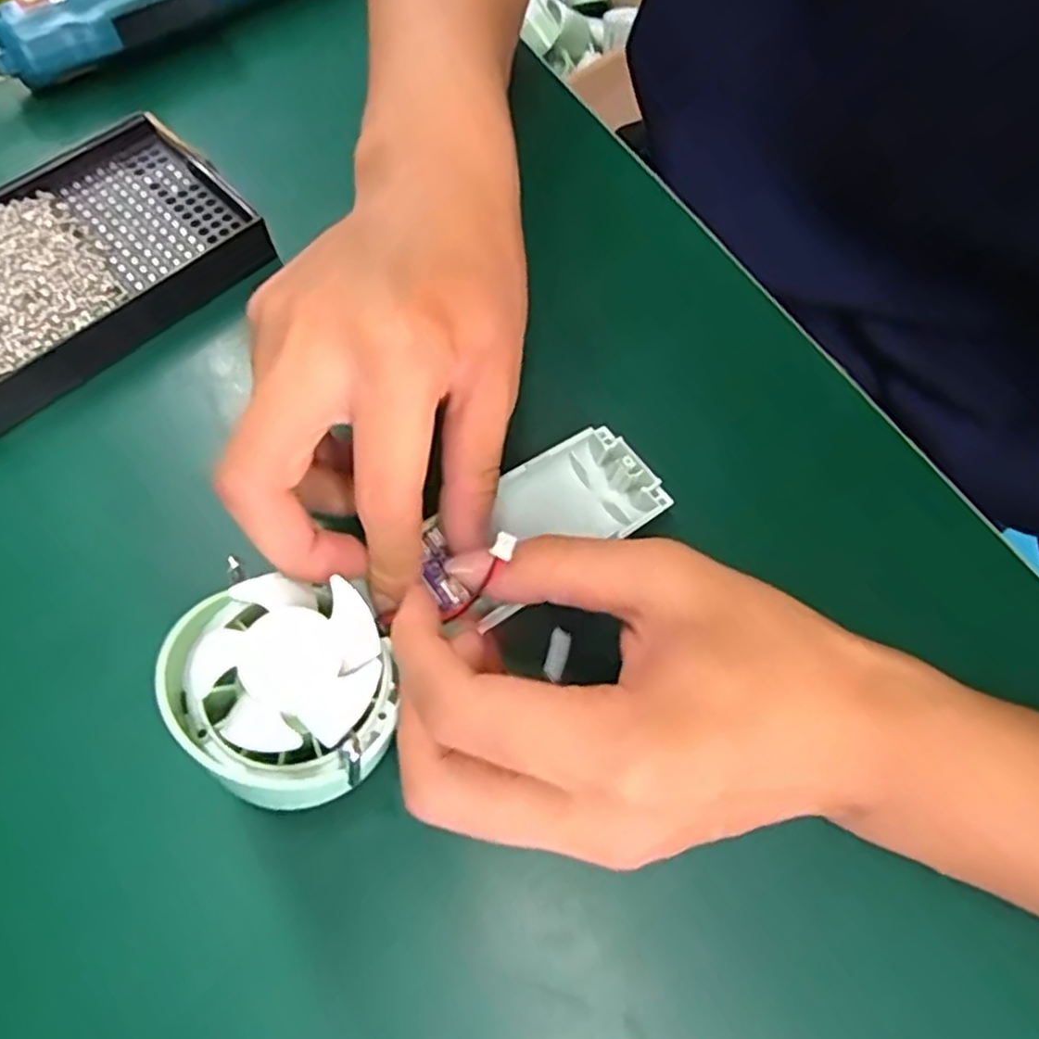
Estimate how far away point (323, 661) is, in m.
0.216
